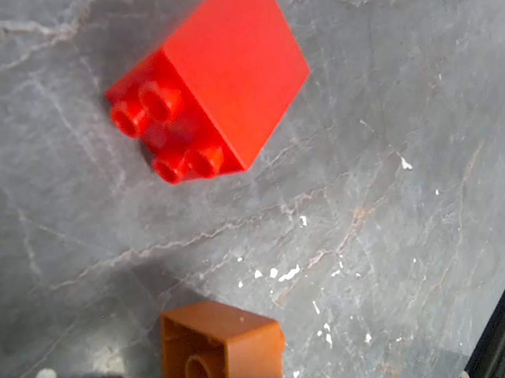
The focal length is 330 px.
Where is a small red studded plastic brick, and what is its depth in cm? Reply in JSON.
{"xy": [203, 101], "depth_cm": 7.2}
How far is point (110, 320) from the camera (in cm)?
9.2
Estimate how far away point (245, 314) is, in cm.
9.4
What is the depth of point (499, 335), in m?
0.357
